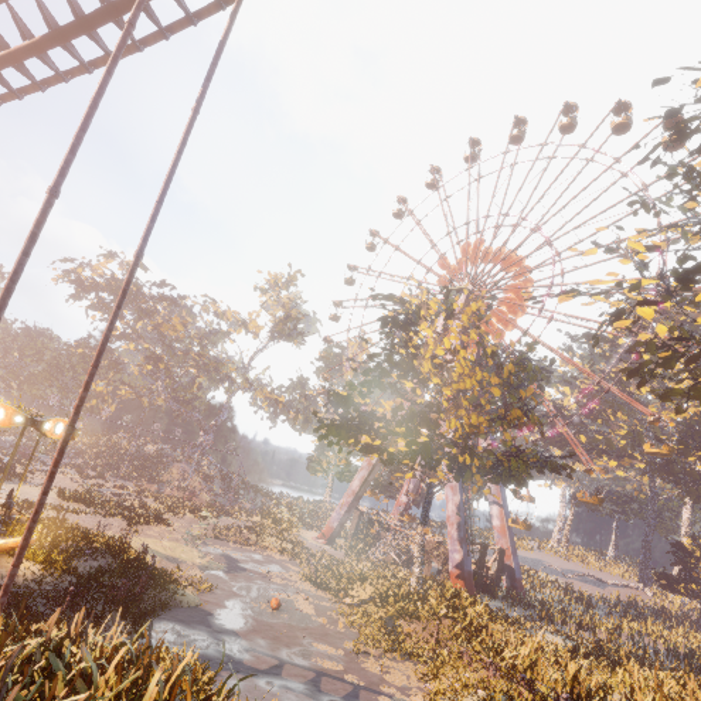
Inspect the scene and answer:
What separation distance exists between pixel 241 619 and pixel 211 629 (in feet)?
6.63

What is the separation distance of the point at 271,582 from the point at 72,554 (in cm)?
1117

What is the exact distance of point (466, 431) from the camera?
23.2 metres

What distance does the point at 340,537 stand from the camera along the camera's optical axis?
47237mm

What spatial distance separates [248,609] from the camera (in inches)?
718

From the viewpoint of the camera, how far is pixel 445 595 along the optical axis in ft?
80.8

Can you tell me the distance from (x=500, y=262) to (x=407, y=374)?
2929 cm

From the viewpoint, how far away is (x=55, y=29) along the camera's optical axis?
12.3 metres

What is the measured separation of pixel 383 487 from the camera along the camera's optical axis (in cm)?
6490

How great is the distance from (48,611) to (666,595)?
66909 mm

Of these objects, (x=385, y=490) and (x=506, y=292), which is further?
(x=385, y=490)

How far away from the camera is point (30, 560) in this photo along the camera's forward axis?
42.2ft

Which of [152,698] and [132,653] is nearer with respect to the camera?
[152,698]

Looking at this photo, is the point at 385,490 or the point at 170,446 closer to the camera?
the point at 170,446

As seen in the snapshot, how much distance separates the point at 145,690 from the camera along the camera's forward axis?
7.06 metres

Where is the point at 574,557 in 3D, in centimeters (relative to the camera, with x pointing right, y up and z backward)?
(3735, -3504, -7582)

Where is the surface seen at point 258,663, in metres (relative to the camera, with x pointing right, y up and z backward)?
(-2.89, -9.80, -13.42)

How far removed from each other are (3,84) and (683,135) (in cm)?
2898

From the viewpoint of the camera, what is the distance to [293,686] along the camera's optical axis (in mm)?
12586

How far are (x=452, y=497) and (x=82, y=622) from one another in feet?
94.9

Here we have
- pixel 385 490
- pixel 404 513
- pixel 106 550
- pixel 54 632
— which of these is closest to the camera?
pixel 54 632

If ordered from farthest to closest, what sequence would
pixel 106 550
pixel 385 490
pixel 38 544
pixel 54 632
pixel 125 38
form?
pixel 385 490 > pixel 106 550 > pixel 38 544 > pixel 125 38 > pixel 54 632

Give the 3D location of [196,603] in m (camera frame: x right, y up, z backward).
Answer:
(-6.14, -10.10, -17.08)
